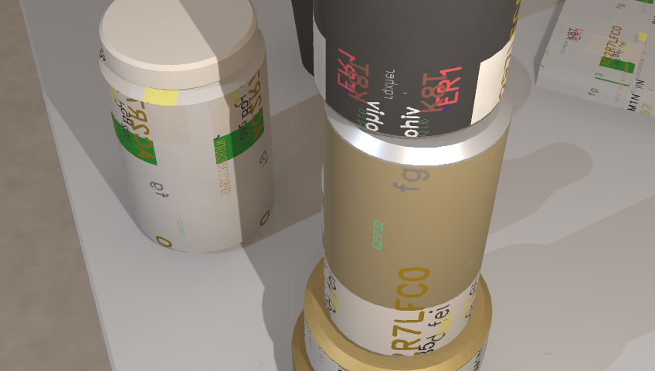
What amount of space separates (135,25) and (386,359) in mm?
198

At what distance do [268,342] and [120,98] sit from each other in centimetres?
14.6

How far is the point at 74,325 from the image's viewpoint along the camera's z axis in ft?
5.017

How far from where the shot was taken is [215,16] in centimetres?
43.4

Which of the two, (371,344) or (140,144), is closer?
(371,344)

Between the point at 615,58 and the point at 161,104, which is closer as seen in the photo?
the point at 161,104

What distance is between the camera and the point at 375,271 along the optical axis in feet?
1.100

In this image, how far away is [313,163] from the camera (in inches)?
21.89

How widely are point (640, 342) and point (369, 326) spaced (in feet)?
0.593

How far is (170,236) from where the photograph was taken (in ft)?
1.618

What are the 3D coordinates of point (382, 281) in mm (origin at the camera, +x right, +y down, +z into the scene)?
(21, 36, 338)

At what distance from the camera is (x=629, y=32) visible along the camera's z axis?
613mm

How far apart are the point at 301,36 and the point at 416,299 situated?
29.4 centimetres

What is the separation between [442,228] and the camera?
31.5 centimetres

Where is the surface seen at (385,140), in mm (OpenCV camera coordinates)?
(19, -15, 292)

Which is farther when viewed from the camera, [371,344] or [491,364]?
[491,364]

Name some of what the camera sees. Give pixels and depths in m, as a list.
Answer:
- can (407,230): 0.314 m

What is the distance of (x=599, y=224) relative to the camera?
0.521 metres
